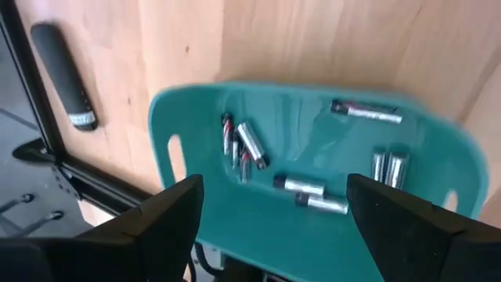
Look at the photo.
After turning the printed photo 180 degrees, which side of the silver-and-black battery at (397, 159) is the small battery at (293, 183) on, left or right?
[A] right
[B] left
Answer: [A] right
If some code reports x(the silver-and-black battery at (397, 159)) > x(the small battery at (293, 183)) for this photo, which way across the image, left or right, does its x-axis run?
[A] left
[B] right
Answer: [B] right
